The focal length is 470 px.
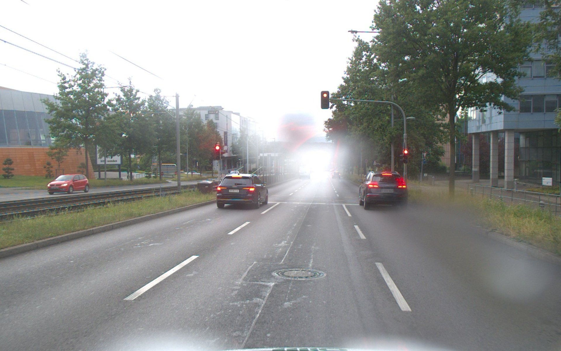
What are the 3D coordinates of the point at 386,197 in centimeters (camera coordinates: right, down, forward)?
(429, 102, 2006)

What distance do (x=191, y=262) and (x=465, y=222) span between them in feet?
31.1

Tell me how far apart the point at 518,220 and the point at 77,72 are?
5148cm

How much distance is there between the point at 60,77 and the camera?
50023mm

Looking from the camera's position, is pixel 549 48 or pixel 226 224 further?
pixel 226 224

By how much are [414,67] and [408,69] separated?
0.37m

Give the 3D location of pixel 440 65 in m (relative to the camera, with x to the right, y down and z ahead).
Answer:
(6.87, -4.53, 20.82)

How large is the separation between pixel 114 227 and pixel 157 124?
63.8 metres

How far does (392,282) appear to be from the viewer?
6780mm

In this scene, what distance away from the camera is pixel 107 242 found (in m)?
10.0

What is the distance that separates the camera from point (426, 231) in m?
12.9

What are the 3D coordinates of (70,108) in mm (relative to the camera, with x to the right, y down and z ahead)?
(-23856, -6830, 52402)

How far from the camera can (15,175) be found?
183 feet

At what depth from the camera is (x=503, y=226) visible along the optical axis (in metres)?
12.1

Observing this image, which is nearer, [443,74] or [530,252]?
[530,252]

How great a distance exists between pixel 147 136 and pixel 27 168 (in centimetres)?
1614

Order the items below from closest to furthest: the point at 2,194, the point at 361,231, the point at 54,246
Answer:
the point at 54,246 → the point at 361,231 → the point at 2,194

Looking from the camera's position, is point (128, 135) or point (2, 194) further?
point (128, 135)

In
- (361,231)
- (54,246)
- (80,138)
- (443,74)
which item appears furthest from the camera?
(80,138)

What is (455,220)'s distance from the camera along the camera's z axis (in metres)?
15.3

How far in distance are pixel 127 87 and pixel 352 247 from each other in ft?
172

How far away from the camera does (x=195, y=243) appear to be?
1003 cm

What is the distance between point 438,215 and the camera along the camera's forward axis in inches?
694
